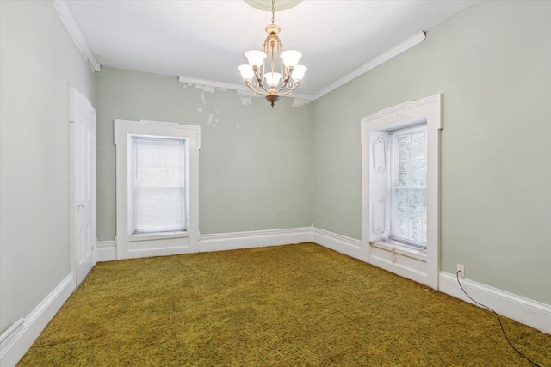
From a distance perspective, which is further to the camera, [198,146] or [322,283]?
[198,146]

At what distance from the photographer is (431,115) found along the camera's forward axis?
2.83 m

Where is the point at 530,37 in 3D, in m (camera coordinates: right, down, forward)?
(1.95, -1.12, 2.09)

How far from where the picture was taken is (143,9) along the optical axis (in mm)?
2568

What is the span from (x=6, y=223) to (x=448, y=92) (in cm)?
363

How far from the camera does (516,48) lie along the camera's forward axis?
2174mm

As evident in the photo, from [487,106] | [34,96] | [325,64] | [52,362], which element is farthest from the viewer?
[325,64]

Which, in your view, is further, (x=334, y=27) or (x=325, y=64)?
(x=325, y=64)

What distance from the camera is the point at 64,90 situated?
101 inches

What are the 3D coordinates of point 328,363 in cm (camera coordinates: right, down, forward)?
(32, 109, 166)

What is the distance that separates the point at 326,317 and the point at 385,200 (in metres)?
2.08

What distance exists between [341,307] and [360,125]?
97.6 inches

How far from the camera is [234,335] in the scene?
1.96 meters

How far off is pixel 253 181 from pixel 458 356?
3513 mm

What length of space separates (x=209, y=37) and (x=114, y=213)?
2686 millimetres

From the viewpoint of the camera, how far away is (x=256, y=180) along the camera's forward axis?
15.4 ft

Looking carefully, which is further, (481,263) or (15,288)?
(481,263)

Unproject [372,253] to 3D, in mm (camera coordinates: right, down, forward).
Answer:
(1295, 944, 3670)

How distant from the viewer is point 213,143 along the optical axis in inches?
173

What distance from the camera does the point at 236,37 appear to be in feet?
9.94

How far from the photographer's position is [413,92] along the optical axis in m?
3.05

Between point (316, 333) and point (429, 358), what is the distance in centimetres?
72

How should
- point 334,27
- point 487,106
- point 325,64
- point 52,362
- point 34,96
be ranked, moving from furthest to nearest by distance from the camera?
point 325,64 → point 334,27 → point 487,106 → point 34,96 → point 52,362
